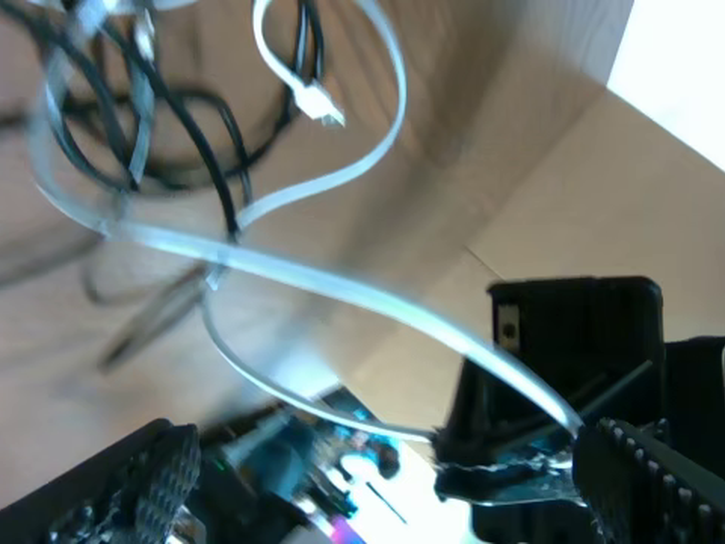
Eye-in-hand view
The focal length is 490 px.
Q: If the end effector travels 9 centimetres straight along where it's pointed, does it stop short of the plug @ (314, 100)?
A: yes
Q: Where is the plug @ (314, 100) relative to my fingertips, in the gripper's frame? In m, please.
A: left by 0.041, up by 0.038, forward by 0.214
